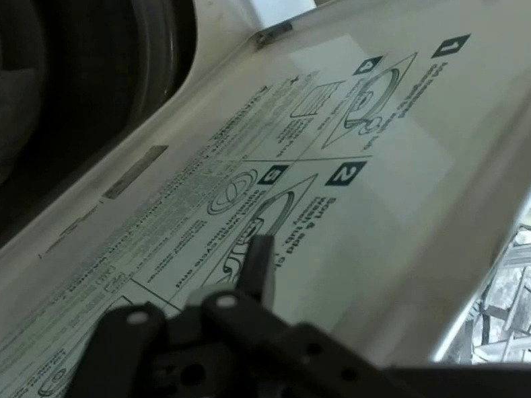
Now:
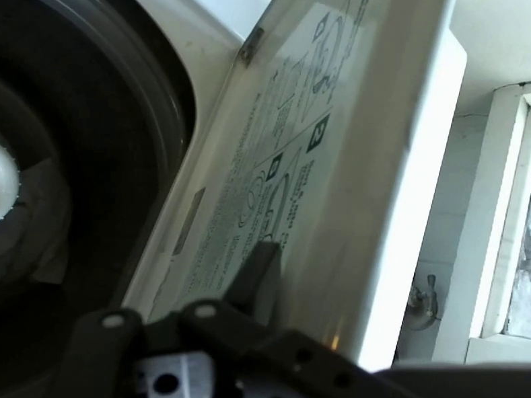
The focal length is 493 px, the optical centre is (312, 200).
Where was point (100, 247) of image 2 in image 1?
[46, 176]
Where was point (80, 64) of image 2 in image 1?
out of view
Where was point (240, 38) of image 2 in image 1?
[263, 22]
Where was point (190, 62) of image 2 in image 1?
[204, 20]
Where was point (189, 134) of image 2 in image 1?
[174, 88]
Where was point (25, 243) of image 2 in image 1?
out of view
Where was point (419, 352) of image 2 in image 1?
out of view
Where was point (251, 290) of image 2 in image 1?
on the gripper
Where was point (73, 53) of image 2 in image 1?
out of view
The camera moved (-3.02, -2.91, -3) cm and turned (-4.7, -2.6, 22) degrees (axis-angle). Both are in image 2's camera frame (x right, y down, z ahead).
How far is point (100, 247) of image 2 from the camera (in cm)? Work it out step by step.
Same point in image 1: (46, 176)
Lens distortion: small
Without the rotation = (46, 176) rotated by (4.7, 2.6, -22) degrees = (76, 232)
Disparity in x = 76 - 100 = -24 px
Pixels from centre = 76 - 312 = -236 px
Depth = (focal length × move right - pixels from centre × move ahead) / disparity = (493 × (-3.02) - (-236) × (-3)) / (-24) = (-1488.86 - 708) / (-24) = -2196.86 / (-24) = 91.5 cm
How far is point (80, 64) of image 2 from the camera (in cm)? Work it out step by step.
Same point in image 1: out of view, so can't triangulate
Depth by eye ≈ 88.7 cm
